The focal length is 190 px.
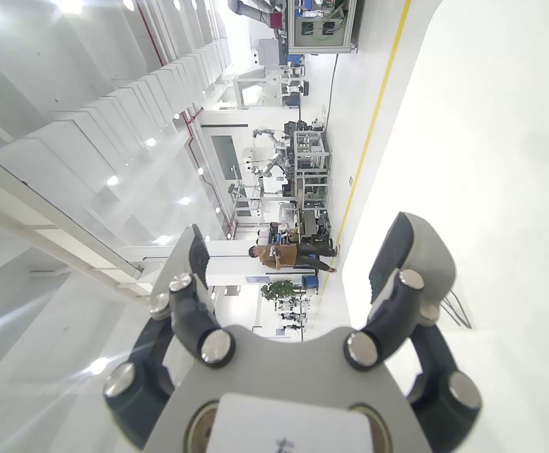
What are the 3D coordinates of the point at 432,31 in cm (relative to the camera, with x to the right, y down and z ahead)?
(25.6, -32.9, 34.7)

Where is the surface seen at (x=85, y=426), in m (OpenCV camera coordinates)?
(-3.331, 3.472, 3.018)

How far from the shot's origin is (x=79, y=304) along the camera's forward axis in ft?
10.93

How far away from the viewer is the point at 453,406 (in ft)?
0.18

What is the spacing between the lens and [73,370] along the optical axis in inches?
119.70

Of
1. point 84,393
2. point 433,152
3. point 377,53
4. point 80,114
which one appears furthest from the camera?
point 84,393

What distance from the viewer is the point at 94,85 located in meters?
3.22

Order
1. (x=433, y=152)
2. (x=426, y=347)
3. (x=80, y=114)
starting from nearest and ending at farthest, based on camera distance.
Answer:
(x=426, y=347), (x=433, y=152), (x=80, y=114)

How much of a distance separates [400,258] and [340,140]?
375.2cm

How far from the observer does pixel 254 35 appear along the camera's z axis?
5.14 metres

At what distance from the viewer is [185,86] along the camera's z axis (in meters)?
4.36

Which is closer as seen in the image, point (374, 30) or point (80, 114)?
point (374, 30)

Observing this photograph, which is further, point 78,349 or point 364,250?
point 78,349

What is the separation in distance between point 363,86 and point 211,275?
18.649ft

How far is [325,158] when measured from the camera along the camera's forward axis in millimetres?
4418

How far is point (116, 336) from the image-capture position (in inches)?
149.51

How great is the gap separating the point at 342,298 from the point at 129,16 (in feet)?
21.72

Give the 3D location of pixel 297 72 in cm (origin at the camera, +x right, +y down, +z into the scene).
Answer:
(21.0, -430.3, 587.2)

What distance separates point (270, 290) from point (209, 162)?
4.74m

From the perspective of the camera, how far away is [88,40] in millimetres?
3076

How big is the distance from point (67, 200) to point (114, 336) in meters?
2.94

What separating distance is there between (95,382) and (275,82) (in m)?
8.15

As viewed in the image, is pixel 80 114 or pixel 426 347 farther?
pixel 80 114
